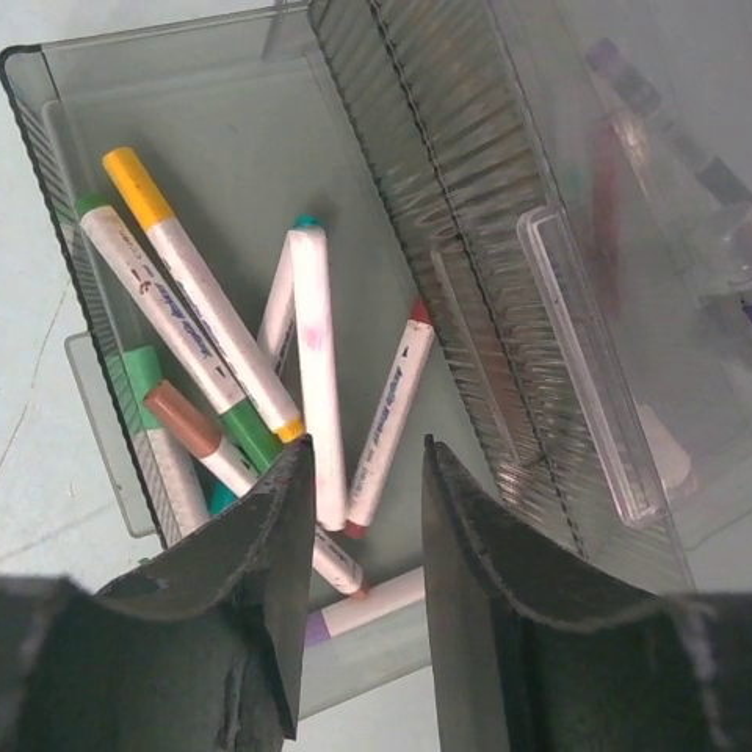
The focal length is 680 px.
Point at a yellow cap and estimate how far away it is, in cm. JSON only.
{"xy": [122, 165], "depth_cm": 24.0}
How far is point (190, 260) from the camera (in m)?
0.244
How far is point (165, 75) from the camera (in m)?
0.258
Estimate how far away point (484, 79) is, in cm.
13.6
